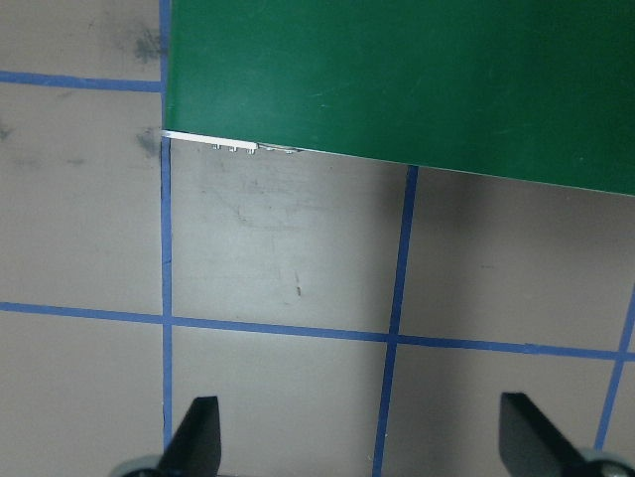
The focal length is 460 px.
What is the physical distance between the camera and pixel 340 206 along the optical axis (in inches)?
17.94

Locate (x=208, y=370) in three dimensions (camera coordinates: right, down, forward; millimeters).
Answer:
(-124, 145, 503)

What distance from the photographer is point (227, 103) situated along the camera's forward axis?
1.205 feet

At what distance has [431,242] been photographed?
1.513 ft

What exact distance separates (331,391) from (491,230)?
241 millimetres

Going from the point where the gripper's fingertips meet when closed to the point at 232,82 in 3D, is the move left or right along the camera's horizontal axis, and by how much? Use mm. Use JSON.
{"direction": "left", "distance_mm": 83}

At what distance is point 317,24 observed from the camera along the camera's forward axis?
0.35 metres

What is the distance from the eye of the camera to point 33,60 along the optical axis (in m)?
0.43

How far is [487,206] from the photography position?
450 mm

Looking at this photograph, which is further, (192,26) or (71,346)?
(71,346)

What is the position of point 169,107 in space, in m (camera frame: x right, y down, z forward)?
(-0.124, -0.105, 0.371)

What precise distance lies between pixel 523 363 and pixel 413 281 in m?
0.15

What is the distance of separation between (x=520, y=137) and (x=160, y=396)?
44.9cm

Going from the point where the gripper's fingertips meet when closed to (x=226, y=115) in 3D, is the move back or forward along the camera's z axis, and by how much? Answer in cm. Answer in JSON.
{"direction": "forward", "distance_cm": 20.9}

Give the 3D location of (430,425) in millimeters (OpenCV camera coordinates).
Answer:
(120, 209, 509)

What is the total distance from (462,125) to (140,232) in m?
0.33

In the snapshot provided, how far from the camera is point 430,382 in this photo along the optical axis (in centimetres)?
49.7

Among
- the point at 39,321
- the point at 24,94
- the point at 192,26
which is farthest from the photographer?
the point at 39,321

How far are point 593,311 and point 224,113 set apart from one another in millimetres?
411

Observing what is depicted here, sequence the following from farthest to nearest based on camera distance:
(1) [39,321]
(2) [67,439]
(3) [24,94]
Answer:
(2) [67,439], (1) [39,321], (3) [24,94]

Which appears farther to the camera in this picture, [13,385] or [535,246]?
[13,385]

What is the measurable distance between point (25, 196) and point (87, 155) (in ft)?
0.27

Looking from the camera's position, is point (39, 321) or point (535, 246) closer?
point (535, 246)

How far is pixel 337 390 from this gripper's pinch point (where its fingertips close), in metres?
0.36

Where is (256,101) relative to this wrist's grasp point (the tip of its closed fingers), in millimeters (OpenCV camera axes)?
(-64, -167, 206)

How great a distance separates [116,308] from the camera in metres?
0.49

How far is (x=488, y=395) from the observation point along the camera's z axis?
49.8cm
